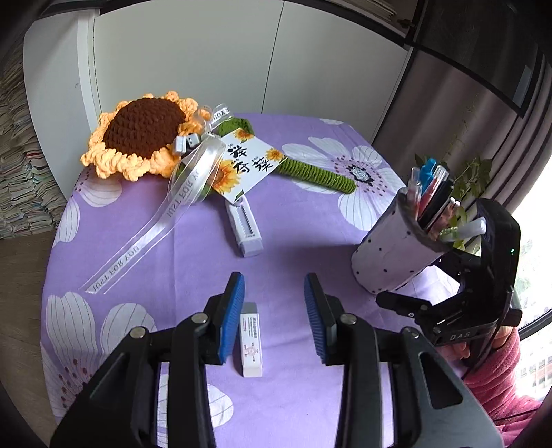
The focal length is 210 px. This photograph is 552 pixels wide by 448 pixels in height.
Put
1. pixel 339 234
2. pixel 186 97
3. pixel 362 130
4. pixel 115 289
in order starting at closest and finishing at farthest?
pixel 115 289 < pixel 339 234 < pixel 186 97 < pixel 362 130

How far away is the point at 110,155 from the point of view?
19.8cm

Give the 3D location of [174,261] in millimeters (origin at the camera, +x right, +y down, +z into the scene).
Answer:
(-100, 35, 187)

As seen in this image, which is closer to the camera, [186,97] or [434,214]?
[434,214]

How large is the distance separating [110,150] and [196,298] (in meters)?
0.217

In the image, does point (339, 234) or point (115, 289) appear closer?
point (115, 289)

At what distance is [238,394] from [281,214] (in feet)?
0.642

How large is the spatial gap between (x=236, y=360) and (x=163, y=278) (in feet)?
0.326

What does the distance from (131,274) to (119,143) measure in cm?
17.2

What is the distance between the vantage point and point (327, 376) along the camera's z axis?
0.147 m

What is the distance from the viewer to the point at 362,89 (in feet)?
2.032

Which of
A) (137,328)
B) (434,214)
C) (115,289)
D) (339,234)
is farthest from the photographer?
(339,234)

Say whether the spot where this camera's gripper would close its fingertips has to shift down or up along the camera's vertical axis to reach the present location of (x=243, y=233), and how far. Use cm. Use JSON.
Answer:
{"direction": "up", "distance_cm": 2.7}

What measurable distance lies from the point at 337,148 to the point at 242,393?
0.406m

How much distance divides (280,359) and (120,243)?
0.199m

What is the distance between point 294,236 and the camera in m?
0.235

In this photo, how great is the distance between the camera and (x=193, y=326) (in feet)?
0.232

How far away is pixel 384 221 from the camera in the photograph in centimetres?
17.4

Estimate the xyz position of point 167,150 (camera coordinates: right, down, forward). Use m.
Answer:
(-0.144, -0.098, 0.239)

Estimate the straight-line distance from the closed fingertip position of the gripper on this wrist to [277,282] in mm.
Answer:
69

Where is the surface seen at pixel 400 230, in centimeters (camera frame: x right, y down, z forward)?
(9.9, 0.4, 15.1)

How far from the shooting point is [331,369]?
151 millimetres

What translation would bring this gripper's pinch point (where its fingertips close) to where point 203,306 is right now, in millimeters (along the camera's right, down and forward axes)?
(-64, 36, 36)

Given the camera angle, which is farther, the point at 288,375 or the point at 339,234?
the point at 339,234

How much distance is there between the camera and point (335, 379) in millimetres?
145

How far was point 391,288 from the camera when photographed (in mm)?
186

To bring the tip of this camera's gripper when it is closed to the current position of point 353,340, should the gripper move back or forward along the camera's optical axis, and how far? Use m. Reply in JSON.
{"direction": "back", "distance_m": 0.066}
